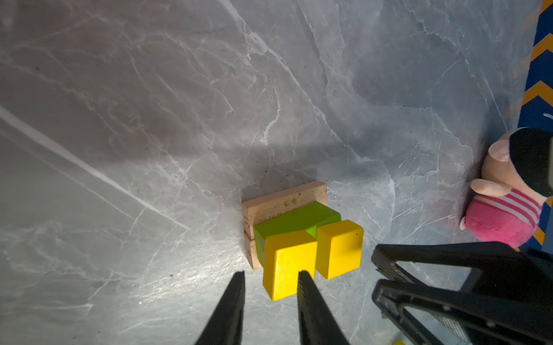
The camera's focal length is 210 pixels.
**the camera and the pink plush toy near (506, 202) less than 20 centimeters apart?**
Nope

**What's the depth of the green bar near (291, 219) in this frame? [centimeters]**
15.7 centimeters

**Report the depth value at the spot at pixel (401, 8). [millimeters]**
207 millimeters

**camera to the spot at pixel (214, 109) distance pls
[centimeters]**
14.1 centimeters

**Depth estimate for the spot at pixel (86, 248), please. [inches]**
4.8 inches

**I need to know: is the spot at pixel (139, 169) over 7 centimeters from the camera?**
Yep

